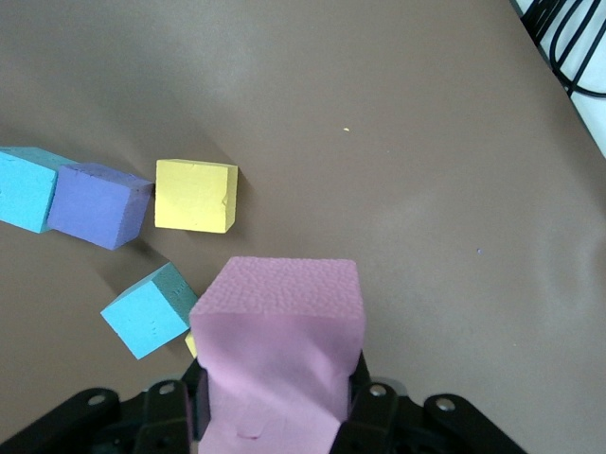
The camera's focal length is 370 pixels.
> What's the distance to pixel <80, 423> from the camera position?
0.096 metres
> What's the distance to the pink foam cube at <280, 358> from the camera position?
0.123 metres
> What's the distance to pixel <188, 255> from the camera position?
0.391 metres
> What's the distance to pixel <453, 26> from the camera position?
0.353 metres
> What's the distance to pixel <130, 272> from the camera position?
0.392 metres
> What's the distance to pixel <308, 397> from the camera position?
0.126 metres
